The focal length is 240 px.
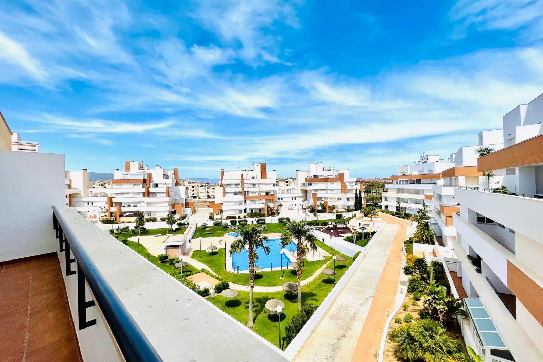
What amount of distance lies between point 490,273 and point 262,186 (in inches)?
1640

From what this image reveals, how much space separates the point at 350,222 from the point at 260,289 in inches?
1079

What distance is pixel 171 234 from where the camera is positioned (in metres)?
33.2

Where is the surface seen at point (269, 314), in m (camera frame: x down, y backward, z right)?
(8.64, -15.67, -0.10)

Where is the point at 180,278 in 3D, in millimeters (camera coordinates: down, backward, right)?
(7101, -17656, -6633)

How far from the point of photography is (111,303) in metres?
1.19

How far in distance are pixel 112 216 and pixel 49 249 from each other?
46.4m

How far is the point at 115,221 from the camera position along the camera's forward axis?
43.8 metres

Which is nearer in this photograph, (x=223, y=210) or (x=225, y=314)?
(x=225, y=314)

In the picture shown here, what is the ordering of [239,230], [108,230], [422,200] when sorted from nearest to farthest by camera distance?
1. [239,230]
2. [108,230]
3. [422,200]

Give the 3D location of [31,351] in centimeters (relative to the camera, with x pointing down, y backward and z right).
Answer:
(167, -238, -235)

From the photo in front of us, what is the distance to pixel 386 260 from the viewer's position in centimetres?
2347

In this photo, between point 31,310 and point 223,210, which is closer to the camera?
point 31,310

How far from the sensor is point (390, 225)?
126 ft

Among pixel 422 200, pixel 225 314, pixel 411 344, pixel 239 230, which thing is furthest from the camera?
pixel 422 200

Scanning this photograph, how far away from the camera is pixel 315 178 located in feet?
185

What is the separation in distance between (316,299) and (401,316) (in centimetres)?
558

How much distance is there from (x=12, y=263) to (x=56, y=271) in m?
1.41

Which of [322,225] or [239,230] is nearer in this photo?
[239,230]

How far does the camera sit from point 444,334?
10680 mm

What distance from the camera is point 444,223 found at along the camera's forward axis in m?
22.6

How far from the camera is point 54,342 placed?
259 centimetres

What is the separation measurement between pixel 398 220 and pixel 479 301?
3457cm
